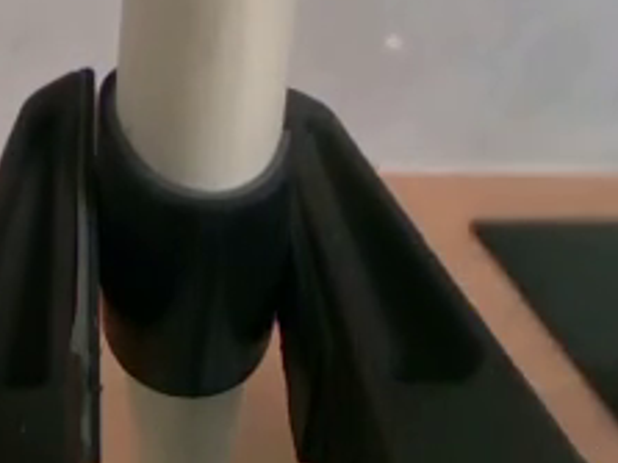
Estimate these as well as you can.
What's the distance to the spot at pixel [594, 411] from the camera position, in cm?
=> About 56.0 centimetres
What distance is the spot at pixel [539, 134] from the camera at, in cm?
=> About 79.6 centimetres
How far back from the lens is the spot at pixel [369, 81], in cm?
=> About 73.0 centimetres
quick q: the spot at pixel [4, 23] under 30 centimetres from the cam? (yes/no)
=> No
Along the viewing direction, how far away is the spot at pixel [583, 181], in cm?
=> About 80.6 centimetres
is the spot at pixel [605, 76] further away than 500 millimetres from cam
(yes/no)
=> Yes
